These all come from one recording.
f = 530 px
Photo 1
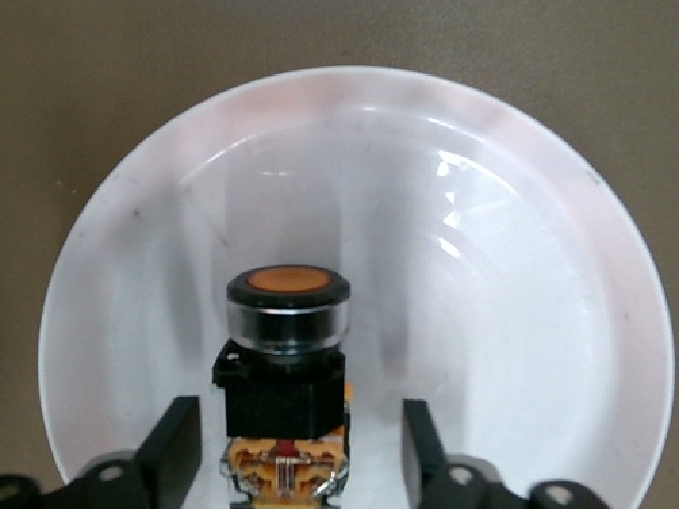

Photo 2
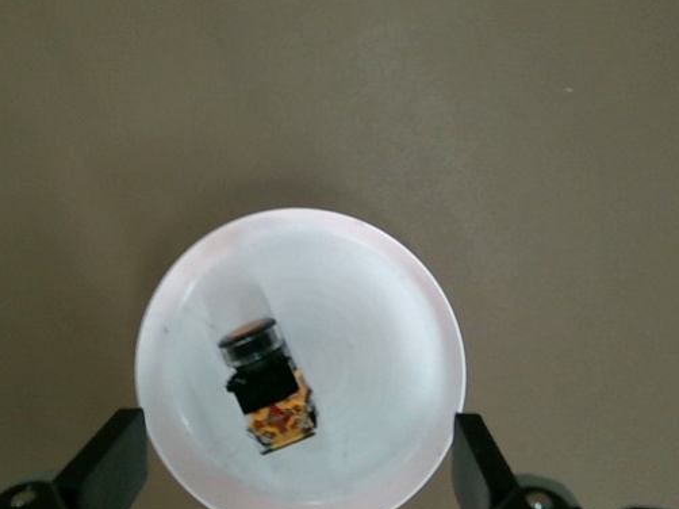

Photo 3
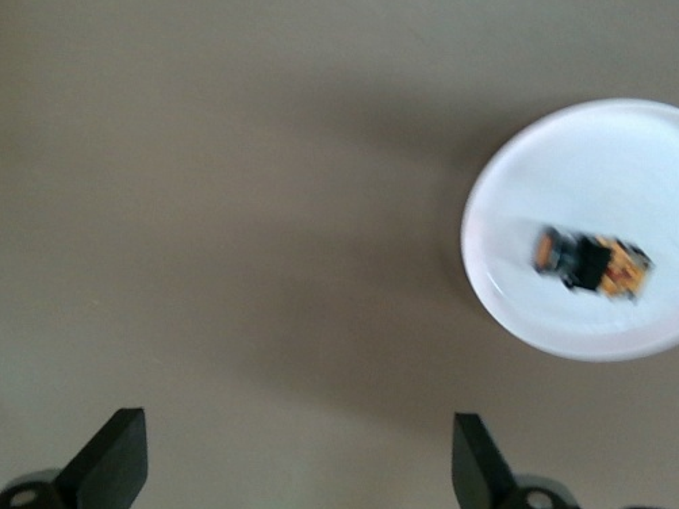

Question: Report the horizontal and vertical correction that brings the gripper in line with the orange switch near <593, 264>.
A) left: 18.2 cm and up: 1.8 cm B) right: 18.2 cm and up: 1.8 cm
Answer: B

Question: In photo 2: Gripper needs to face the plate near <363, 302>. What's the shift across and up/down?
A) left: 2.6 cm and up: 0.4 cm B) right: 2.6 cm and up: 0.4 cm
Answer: B

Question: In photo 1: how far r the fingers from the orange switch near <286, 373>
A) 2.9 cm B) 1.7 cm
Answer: A

